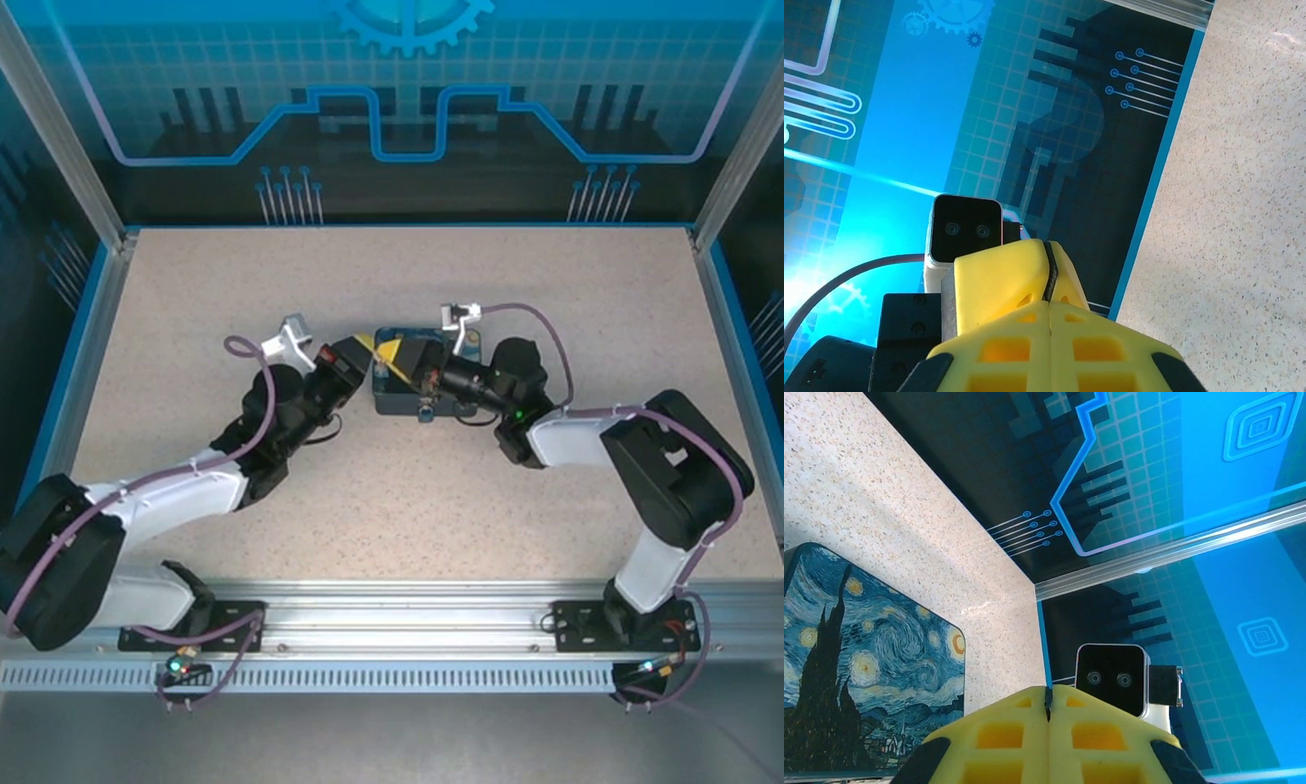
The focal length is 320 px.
Q: Note to self: check how much farther pixel (x=1199, y=632) is from the camera than the tin box at (x=874, y=661).
A: 50.9 centimetres
Q: Note to self: check how much farther pixel (x=1292, y=553) is from the camera than pixel (x=889, y=543).
A: 34.3 centimetres
Q: Note to self: check how much farther pixel (x=1173, y=626) is from the camera than pixel (x=1026, y=694).
A: 66.6 centimetres
Q: Range to pixel (x=1227, y=446)?
A: 58.3 centimetres
